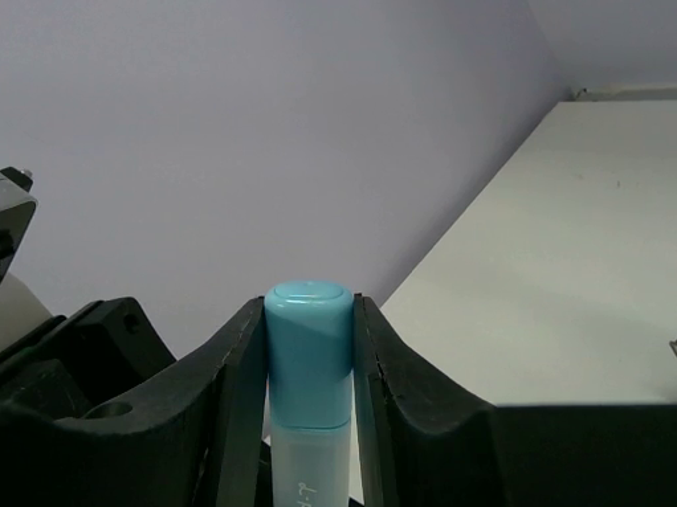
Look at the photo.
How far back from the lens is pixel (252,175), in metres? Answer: 0.605 metres
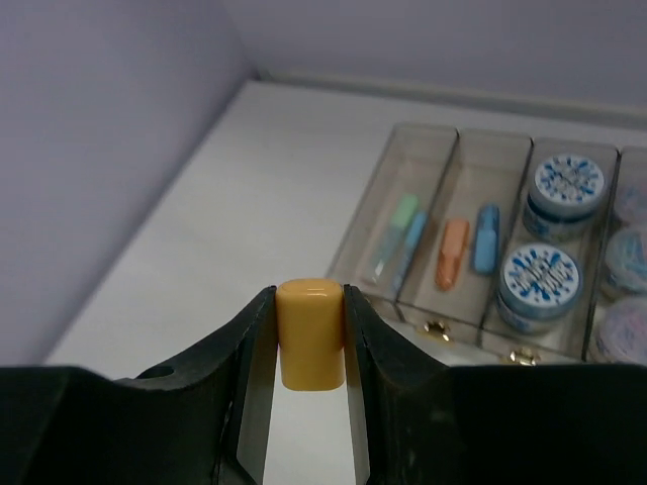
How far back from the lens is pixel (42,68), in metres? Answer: 0.484 metres
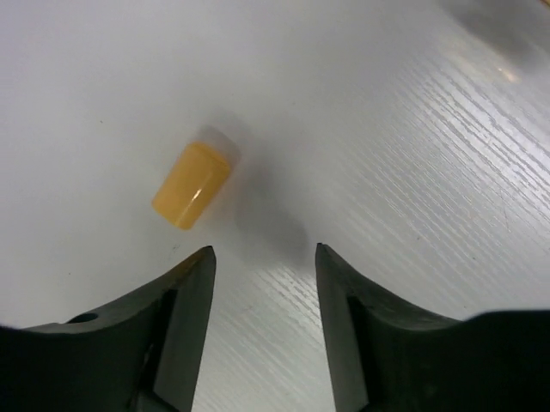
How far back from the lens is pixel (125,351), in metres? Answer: 0.061 metres
